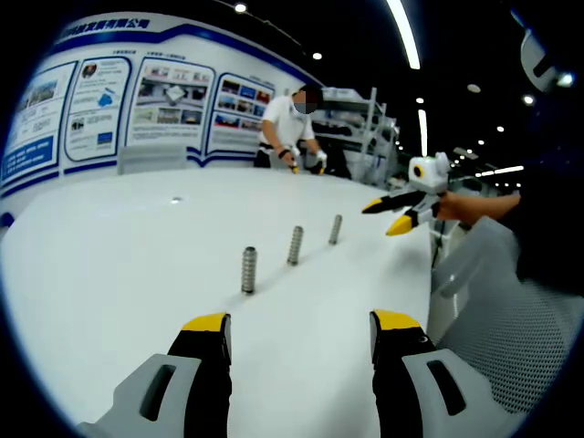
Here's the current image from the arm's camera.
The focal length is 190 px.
[request] Tell me the distance from the viewpoint to the point at <267, 365>. No need to be exact. Spell it out.
[reply] One hundred twenty-eight millimetres
[request] delta depth the point at <239, 152> vs the point at <415, 237>? No need to be exact. Spell it out.
[reply] One thousand nine hundred twenty millimetres
[request] Tell me the distance between the point at <310, 279> and the point at <280, 166>. No need to be exact. Spell it out.
[reply] One thousand four hundred sixty millimetres
[request] Less than 200 millimetres from the camera: is that where the point at <310, 279> is? Write 1 for yes and 0 for no.
[reply] 0
[request] How far into the scene is the point at <330, 246>, counting from the camera? No need to be exact. Spell it out.
[reply] Three hundred sixty-two millimetres
